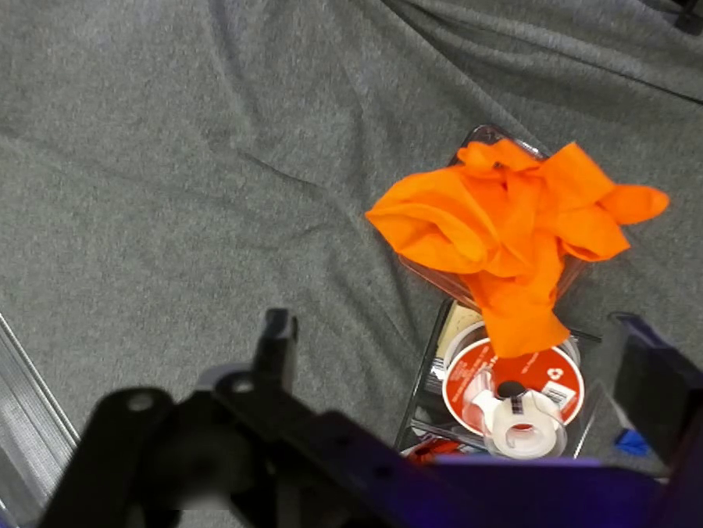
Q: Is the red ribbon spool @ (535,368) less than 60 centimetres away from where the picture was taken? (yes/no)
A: Yes
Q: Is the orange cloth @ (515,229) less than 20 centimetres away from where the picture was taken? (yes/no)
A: No
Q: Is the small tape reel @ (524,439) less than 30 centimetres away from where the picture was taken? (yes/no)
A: No
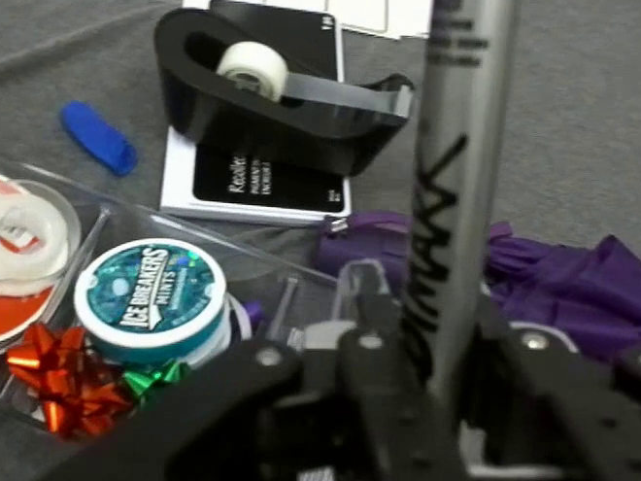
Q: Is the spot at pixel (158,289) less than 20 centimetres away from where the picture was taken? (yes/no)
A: No
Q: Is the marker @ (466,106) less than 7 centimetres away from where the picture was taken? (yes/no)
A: No
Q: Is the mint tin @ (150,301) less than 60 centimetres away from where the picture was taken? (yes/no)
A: Yes
